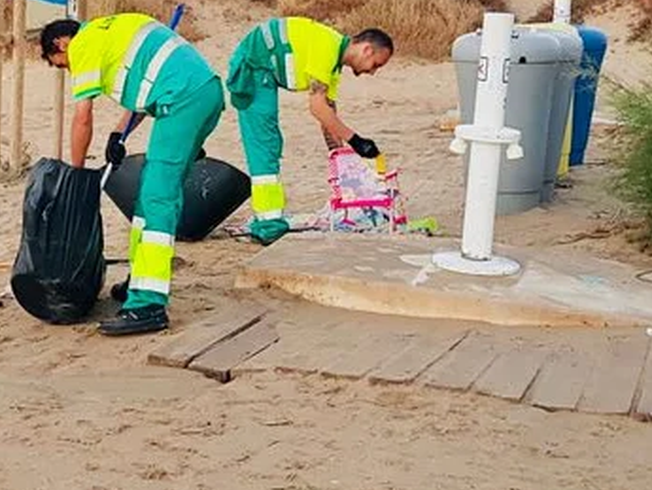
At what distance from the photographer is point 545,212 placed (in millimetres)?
9493

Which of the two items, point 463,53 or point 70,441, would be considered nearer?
point 70,441

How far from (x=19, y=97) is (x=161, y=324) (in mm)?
5578

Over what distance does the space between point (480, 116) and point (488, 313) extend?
0.99m

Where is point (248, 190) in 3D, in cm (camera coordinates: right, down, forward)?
(-50, -35, 900)

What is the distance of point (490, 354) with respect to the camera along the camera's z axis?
623 cm

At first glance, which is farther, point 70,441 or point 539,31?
point 539,31

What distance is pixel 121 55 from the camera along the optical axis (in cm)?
686

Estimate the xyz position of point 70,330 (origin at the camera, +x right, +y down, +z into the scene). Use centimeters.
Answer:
(-126, 42, 687)

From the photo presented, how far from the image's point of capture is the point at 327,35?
8710 millimetres

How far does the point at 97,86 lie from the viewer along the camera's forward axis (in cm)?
682

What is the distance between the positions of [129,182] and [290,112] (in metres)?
8.31

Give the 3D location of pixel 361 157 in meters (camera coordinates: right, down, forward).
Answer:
(0.22, -0.55, 8.85)

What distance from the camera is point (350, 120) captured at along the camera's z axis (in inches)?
622

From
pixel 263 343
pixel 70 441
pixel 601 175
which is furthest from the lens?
pixel 601 175

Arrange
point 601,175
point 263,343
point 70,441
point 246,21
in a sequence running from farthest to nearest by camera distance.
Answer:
1. point 246,21
2. point 601,175
3. point 263,343
4. point 70,441

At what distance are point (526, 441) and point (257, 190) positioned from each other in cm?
379

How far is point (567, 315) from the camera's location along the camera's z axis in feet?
21.9

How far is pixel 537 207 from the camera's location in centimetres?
960

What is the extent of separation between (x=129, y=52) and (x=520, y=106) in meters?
3.26

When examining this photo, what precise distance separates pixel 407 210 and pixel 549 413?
4632 mm

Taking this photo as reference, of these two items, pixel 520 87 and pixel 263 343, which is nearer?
pixel 263 343

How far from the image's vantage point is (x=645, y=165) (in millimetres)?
8327
